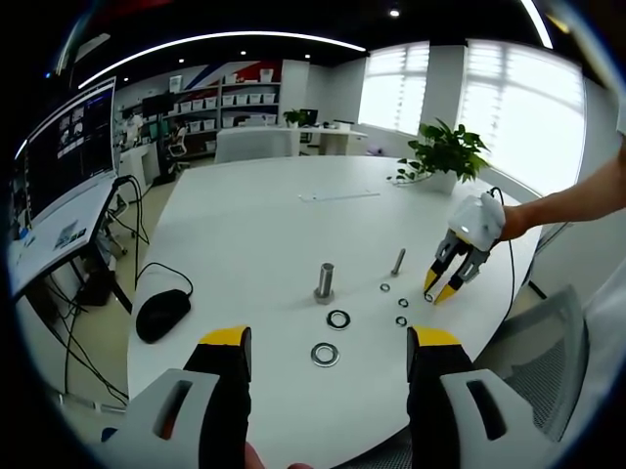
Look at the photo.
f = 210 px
Input: How far from the camera would you say the spot at [279, 211] is?
Output: Looks like 0.55 m.
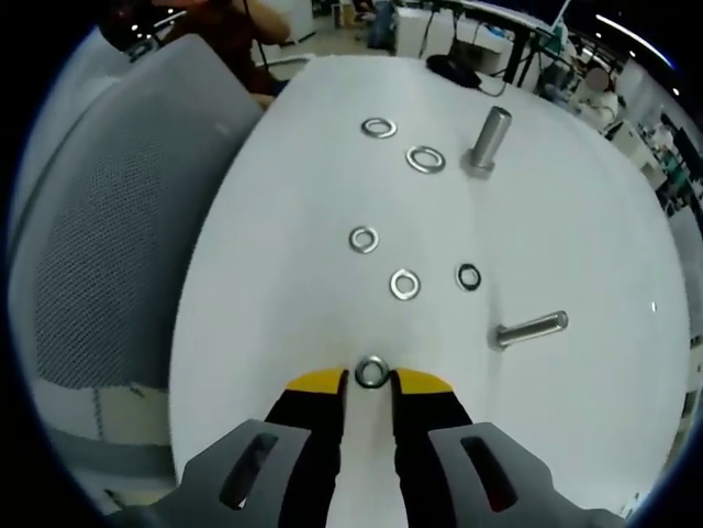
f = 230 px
Input: How far from the camera would you say the spot at [359, 226] is?
Output: Looks like 0.16 m.
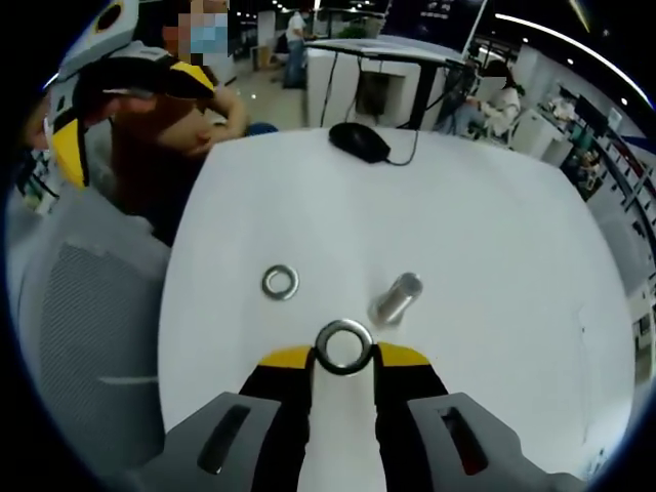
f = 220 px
Input: How far from the camera would you say the spot at [287, 222] is?
Output: Looks like 0.24 m.
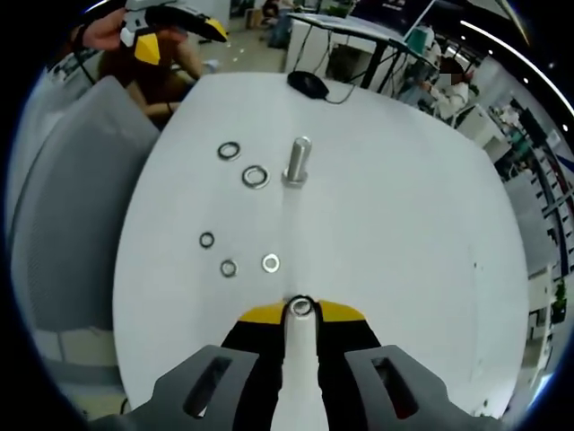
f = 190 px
Input: How far from the camera would you say the spot at [287, 344] is?
Output: Looks like 0.16 m.
